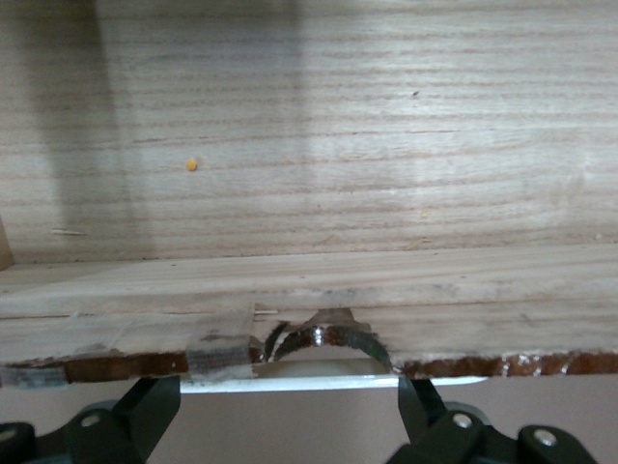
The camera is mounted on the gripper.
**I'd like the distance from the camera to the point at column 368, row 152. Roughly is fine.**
~6 inches

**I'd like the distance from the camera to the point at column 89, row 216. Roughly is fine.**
~7 inches

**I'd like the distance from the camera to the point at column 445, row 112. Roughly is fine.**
~6 inches

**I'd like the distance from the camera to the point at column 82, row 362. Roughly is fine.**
~4 inches

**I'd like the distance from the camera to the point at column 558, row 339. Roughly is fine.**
~5 inches

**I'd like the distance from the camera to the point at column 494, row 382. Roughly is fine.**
~13 inches

